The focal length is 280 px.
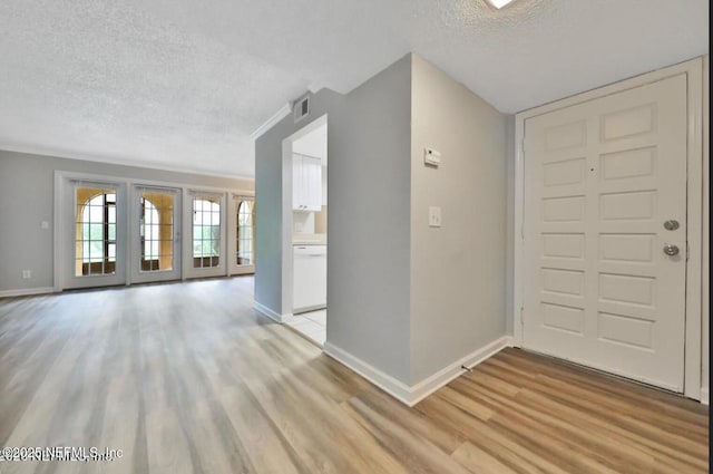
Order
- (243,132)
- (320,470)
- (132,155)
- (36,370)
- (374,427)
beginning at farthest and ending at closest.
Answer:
(132,155), (243,132), (36,370), (374,427), (320,470)

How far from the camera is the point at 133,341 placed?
2588mm

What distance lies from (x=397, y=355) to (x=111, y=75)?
10.4ft

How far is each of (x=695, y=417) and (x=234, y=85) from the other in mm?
3924

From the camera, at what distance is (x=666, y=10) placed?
1.38 meters

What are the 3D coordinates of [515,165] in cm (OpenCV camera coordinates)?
(143, -64, 255)

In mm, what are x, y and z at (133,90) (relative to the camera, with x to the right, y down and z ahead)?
(-2088, -1364, 2635)

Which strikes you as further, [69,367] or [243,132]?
[243,132]

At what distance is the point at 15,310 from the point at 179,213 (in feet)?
9.43

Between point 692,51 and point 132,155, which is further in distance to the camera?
point 132,155

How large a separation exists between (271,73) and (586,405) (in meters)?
3.23

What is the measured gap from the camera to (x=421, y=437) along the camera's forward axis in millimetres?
1401

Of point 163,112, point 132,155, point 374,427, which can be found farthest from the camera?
point 132,155

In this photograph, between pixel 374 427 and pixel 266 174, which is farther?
pixel 266 174

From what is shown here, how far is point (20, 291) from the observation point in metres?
4.47

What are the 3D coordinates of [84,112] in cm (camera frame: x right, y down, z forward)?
(-303, -139, 314)

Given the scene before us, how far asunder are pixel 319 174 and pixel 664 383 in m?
4.00

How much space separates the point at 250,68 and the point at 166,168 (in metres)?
4.65

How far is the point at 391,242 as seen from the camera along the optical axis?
1.81 metres

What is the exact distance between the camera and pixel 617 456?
128cm

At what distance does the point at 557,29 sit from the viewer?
151 centimetres

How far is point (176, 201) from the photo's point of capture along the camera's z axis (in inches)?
236

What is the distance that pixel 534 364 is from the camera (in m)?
2.21
